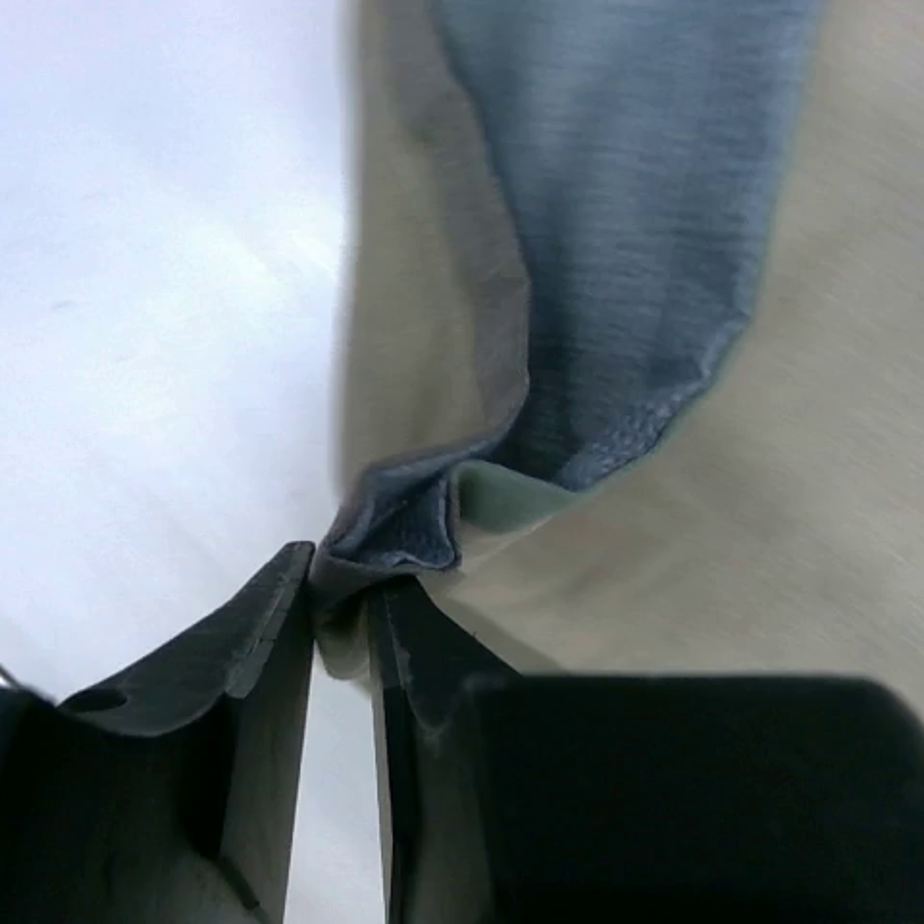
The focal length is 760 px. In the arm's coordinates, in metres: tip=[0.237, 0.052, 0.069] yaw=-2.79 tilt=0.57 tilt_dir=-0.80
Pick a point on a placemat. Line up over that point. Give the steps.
Placemat: pixel (416, 516)
Spot straight below the gripper: (407, 458)
Gap right in the image ≈ 0.012 m
Gap up in the image ≈ 0.005 m, after correcting for the viewing angle (in raw pixels, the point is below the landing spot)
Image right, in the arm's axes = (cos(yaw), sin(yaw)) = (cos(-2.79), sin(-2.79)) = (-0.939, -0.344)
Image up, in the arm's axes = (-sin(yaw), cos(yaw)) = (0.344, -0.939)
Move = gap right × image right + gap up × image up = 0.012 × (-0.939, -0.344) + 0.005 × (0.344, -0.939) = (-0.010, -0.009) m
Target = tip + move = (0.237, 0.052) + (-0.010, -0.009) = (0.227, 0.043) m
Length of the move = √((-0.010)² + (-0.009)²) = 0.013 m
Already lined up (within 0.02 m)? 0.013 < 0.02, so yes
